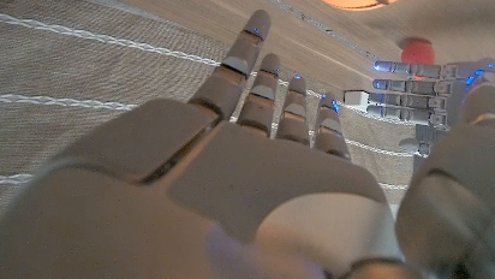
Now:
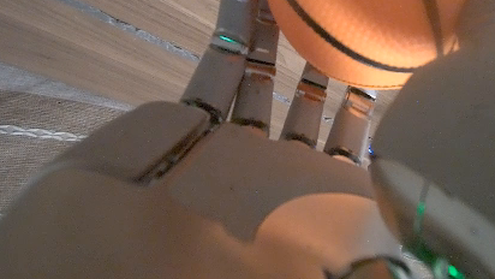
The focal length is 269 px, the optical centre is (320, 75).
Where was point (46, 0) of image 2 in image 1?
out of view
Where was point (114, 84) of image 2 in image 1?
out of view
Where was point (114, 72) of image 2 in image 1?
out of view
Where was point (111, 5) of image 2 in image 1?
out of view
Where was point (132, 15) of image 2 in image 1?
out of view
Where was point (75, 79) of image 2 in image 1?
out of view
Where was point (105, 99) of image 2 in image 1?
[115, 1]
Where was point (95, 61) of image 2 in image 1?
out of view
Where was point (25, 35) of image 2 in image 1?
out of view
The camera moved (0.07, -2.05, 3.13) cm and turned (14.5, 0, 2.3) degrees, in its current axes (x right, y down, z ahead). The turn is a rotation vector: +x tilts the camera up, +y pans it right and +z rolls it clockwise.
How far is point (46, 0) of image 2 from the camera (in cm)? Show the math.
Same point in image 1: out of view, so can't triangulate
Estimated depth ≈ 25.0 cm
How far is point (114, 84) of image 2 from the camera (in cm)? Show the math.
Same point in image 1: out of view, so can't triangulate
Estimated depth ≈ 39.7 cm
